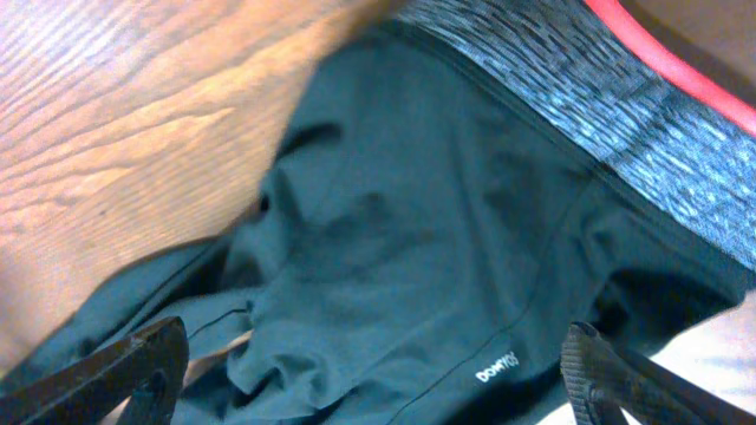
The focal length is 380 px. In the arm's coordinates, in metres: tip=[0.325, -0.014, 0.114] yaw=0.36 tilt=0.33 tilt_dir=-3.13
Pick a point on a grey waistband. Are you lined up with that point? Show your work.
Grey waistband: at (539, 41)
Going straight down, the gripper lands at: (445, 207)
Gap right in the image ≈ 0.037 m
Gap up in the image ≈ 0.080 m
Image right, in the arm's axes = (cos(yaw), sin(yaw)) = (cos(0.36), sin(0.36)) = (0.936, 0.352)
Image up, in the arm's axes = (-sin(yaw), cos(yaw)) = (-0.352, 0.936)
Move = gap right * image right + gap up * image up = 0.037 * (0.936, 0.352) + 0.080 * (-0.352, 0.936) = (0.006, 0.088) m
New position = tip + move = (0.325, -0.014) + (0.006, 0.088) = (0.331, 0.074) m
Distance to move = sqrt(0.006^2 + 0.088^2) = 0.088 m
Lined up (within 0.02 m)? 0.088 >= 0.02, so no
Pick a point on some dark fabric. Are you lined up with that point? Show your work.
Dark fabric: at (450, 236)
Going straight down, the gripper lands at: (445, 207)
Gap right in the image ≈ 0.003 m
Gap up in the image ≈ -0.017 m
Image right, in the arm's axes = (cos(yaw), sin(yaw)) = (cos(0.36), sin(0.36)) = (0.936, 0.352)
Image up, in the arm's axes = (-sin(yaw), cos(yaw)) = (-0.352, 0.936)
Move = gap right * image right + gap up * image up = 0.003 * (0.936, 0.352) + (-0.017) * (-0.352, 0.936) = (0.009, -0.015) m
New position = tip + move = (0.325, -0.014) + (0.009, -0.015) = (0.334, -0.029) m
Distance to move = sqrt(0.009^2 + (-0.015)^2) = 0.017 m
Lined up (within 0.02 m)? 0.017 < 0.02, so yes
